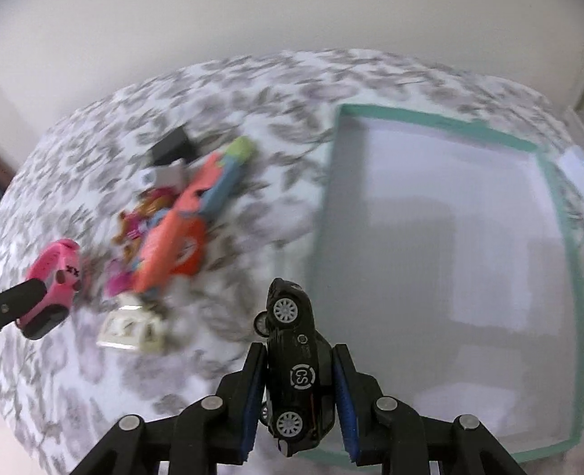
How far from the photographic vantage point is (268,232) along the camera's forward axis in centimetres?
24.2

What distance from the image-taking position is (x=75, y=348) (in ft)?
0.708

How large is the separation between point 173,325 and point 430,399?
8.43 inches

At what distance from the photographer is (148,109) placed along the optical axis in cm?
40.8

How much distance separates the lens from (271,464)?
0.488 feet

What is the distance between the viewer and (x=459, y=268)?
197 millimetres

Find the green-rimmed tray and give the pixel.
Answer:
(561,240)

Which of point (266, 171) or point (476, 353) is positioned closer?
point (476, 353)

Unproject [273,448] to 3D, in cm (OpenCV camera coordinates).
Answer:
(-1.4, 14.8, 15.5)

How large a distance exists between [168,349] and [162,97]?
0.432 m

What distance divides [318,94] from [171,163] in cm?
20.4

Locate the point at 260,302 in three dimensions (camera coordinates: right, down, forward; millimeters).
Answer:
(-25, 51, 213)

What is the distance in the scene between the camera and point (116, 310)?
0.229 meters

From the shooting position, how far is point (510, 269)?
0.188 metres

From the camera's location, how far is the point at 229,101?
354 mm

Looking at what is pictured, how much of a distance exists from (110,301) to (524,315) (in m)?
0.391

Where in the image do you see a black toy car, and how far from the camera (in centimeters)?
(295,357), 9.6 centimeters

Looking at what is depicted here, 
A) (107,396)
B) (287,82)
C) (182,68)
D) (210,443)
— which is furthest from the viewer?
(182,68)

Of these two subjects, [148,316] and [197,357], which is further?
[148,316]
